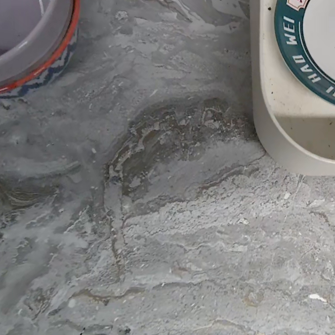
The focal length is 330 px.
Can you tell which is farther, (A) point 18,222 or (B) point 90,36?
(B) point 90,36

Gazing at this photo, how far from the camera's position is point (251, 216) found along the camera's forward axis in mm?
258

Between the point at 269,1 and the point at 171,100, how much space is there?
127 mm

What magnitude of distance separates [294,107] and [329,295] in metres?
0.149

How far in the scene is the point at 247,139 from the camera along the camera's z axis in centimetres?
27.0

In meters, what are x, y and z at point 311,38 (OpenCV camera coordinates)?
(0.129, -0.112, 0.282)

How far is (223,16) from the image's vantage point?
0.294m

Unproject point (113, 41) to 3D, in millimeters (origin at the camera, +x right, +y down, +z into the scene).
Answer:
(-38, -95, 297)

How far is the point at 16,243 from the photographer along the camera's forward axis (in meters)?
0.270

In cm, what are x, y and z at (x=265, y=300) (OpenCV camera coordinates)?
(7.4, 9.5, 24.4)

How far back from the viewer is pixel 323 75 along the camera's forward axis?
27.2cm

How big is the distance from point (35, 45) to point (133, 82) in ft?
0.276

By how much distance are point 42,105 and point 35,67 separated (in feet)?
0.204

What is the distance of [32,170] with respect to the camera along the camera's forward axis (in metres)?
0.280

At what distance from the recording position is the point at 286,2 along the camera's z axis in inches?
11.28

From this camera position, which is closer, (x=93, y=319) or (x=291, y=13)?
(x=93, y=319)

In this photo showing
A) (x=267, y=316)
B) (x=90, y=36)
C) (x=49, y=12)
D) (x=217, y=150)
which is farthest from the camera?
(x=90, y=36)

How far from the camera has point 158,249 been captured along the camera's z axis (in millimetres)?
260

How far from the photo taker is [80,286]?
0.260 m

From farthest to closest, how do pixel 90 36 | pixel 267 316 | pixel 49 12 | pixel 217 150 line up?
pixel 90 36
pixel 217 150
pixel 267 316
pixel 49 12

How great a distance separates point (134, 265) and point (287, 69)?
0.636 feet

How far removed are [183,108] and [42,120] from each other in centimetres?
10.1
